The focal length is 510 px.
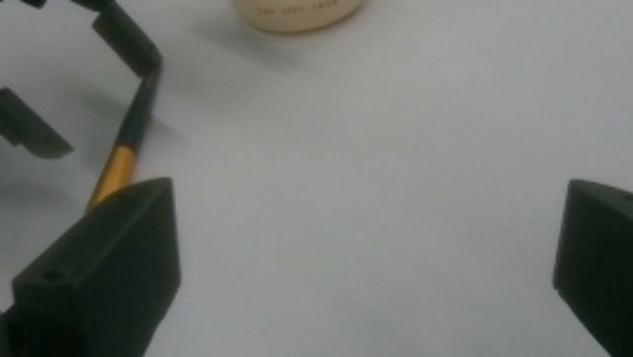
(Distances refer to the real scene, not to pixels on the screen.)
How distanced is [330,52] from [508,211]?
0.161 metres

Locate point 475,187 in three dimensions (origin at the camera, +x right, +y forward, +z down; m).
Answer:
(0.073, 0.234, 0.004)

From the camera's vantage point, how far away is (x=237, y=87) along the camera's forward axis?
316 mm

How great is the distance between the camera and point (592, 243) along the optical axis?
0.088m

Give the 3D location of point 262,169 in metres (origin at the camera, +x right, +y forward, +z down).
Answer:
(-0.028, 0.263, -0.005)

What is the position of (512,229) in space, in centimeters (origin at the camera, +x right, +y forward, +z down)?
(8.3, 21.6, 2.2)

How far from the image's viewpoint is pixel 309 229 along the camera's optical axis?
23.2 cm

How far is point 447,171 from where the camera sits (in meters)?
0.243

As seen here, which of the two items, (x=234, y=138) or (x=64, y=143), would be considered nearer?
(x=64, y=143)

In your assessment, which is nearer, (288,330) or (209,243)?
(288,330)

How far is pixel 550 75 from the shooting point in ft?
0.920

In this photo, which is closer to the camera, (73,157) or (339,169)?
(339,169)

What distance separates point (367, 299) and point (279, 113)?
0.428 ft

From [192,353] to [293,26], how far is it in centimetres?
22.3

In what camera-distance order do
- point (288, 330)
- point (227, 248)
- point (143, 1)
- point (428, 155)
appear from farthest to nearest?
point (143, 1) → point (428, 155) → point (227, 248) → point (288, 330)

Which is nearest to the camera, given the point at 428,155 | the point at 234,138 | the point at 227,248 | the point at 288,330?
the point at 288,330

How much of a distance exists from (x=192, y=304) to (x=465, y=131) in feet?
0.514

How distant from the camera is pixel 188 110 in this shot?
0.307m

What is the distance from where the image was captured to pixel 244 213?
24.4 centimetres

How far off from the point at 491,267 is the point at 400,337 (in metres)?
0.048

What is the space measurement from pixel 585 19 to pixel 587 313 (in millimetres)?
281

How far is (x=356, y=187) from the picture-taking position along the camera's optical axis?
24.4cm

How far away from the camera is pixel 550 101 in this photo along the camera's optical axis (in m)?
0.266
